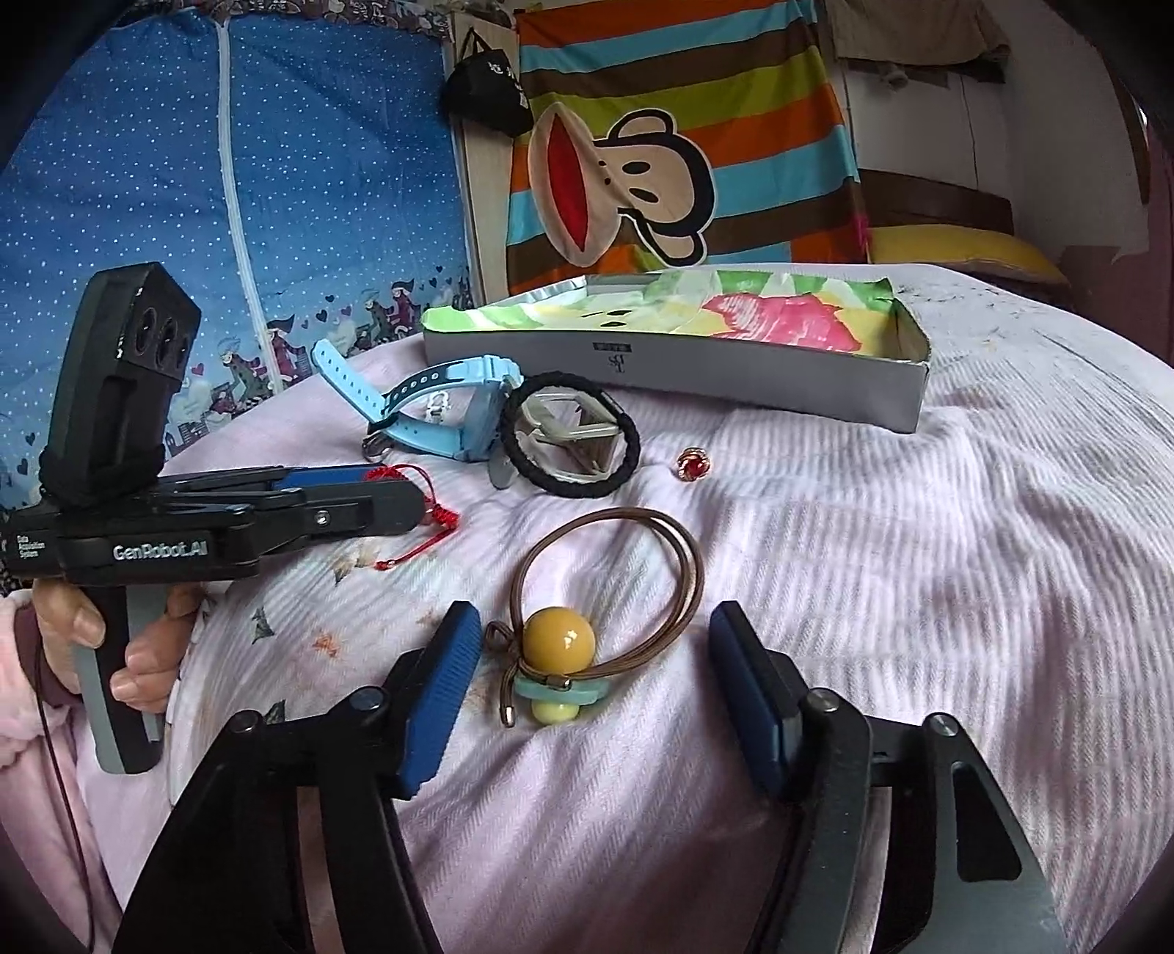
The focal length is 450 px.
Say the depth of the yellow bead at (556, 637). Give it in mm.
about 99 mm
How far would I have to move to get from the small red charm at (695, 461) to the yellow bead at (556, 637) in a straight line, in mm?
about 109 mm
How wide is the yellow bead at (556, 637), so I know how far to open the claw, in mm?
about 17 mm
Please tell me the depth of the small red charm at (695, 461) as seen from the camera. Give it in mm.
about 183 mm
